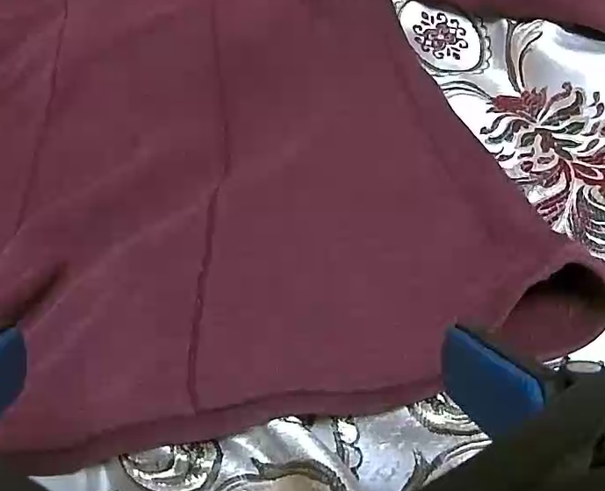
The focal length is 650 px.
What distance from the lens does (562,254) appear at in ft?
0.743

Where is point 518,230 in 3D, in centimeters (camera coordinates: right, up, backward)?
(9.5, 0.5, -27.5)

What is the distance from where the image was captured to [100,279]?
0.973 feet

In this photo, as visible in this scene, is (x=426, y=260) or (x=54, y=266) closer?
(x=426, y=260)

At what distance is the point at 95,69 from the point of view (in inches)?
16.59

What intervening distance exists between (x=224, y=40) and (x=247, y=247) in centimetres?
18.5

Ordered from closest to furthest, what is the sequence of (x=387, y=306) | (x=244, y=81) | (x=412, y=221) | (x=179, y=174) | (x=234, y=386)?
(x=234, y=386)
(x=387, y=306)
(x=412, y=221)
(x=179, y=174)
(x=244, y=81)

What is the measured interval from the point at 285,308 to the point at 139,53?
0.811 feet

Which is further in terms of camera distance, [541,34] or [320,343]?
[541,34]

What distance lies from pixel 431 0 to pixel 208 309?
284 mm

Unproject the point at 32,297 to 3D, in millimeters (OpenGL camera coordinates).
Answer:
(-129, -27, -294)

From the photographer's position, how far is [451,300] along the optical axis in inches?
10.21

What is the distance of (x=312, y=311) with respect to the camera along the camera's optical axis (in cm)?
26.4

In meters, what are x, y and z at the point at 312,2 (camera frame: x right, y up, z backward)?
(0.008, 0.164, -0.419)

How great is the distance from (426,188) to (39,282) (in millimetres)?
194

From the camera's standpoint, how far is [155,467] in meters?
0.223

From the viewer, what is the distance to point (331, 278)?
27.7cm

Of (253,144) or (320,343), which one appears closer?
(320,343)

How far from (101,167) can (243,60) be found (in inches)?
4.57

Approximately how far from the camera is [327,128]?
35.2cm

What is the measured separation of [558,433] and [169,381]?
0.610 ft

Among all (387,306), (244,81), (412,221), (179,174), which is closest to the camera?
(387,306)

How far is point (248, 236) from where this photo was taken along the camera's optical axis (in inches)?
11.99
